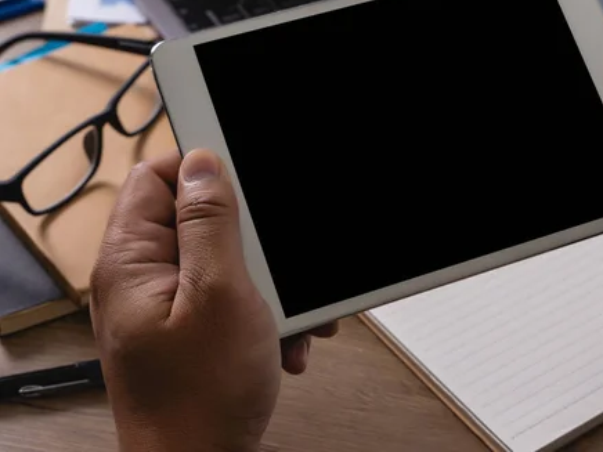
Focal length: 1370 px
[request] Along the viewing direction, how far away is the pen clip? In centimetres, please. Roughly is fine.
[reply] 67 cm
